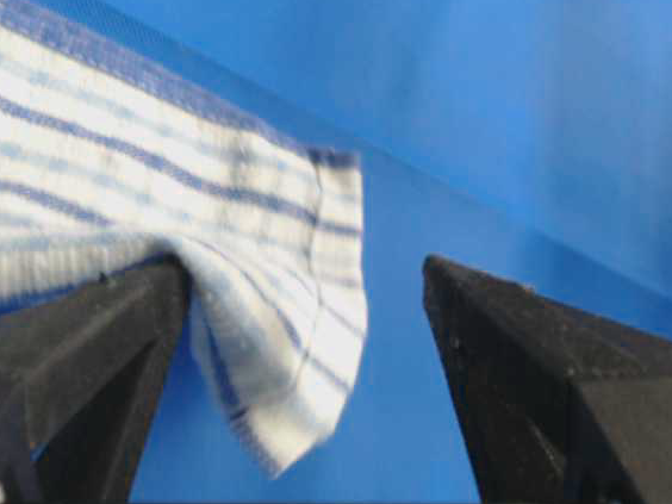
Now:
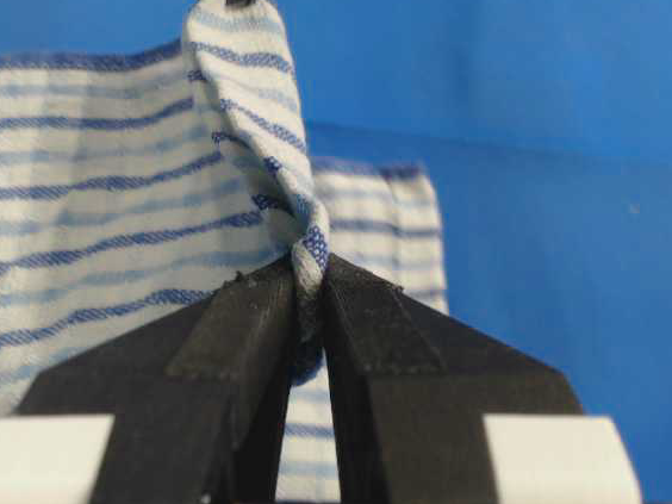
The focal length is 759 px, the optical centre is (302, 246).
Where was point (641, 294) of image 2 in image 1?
hidden
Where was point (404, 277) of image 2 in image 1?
[306, 276]
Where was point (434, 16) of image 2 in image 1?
[403, 0]
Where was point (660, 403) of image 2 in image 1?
hidden
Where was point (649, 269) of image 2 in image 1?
hidden
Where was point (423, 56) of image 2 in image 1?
[382, 38]
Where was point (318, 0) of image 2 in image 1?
out of view
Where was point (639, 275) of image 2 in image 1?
hidden
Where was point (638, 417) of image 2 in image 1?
hidden
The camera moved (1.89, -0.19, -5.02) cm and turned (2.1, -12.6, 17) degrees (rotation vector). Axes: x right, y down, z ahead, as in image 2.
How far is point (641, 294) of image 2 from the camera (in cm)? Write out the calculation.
In image 1: hidden, so can't triangulate
Depth ~ 30.9 cm
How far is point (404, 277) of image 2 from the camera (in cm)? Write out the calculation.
In image 1: (306, 276)
Lens distortion: small
Without the rotation = (306, 276) rotated by (-2.1, 12.6, -17) degrees = (487, 277)
Parallax in x = 487 - 404 = 83 px
Pixels from centre = 487 - 302 = 185 px
Depth = (focal length * move right - pixels from centre * move ahead) / parallax = (759 * 1.89 - 185 * (-5.02)) / 83 = (1434.51 - (-928.7)) / 83 = 2363.21 / 83 = 28.5 cm
